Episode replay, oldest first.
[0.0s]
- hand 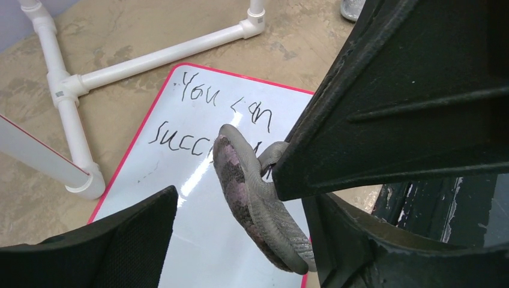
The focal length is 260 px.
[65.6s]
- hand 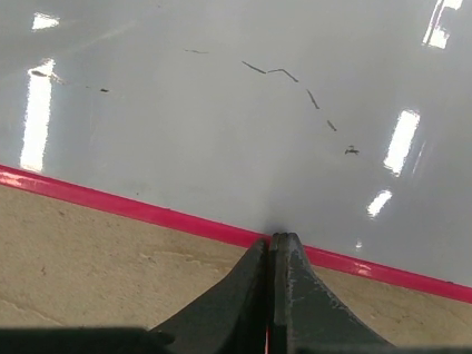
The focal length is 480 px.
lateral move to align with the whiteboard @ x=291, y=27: Right 0.5cm.
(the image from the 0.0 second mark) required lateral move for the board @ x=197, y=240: Left.
